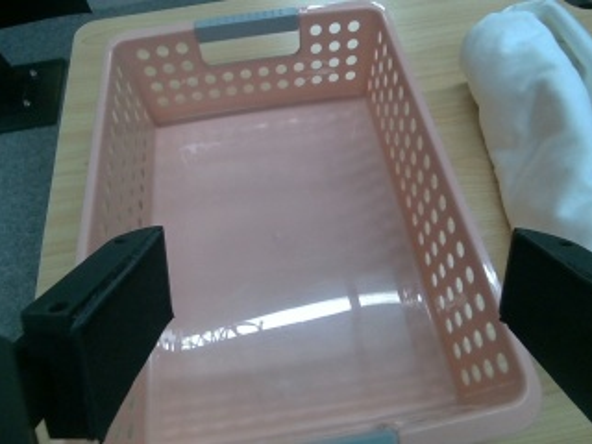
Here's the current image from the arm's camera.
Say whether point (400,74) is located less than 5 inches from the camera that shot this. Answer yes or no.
no
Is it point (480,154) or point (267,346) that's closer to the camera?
point (267,346)
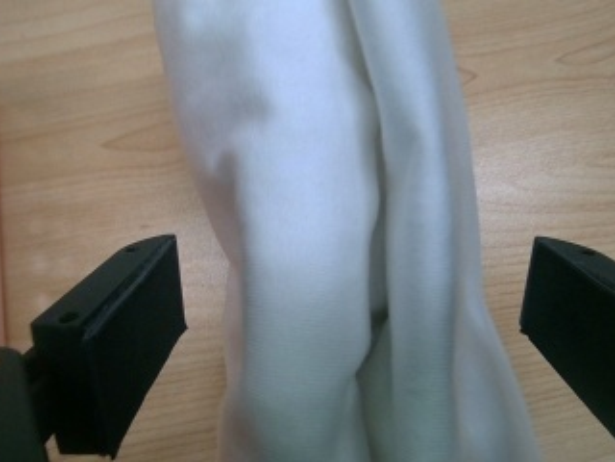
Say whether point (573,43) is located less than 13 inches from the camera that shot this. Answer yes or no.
yes
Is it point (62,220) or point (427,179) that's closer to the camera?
point (427,179)
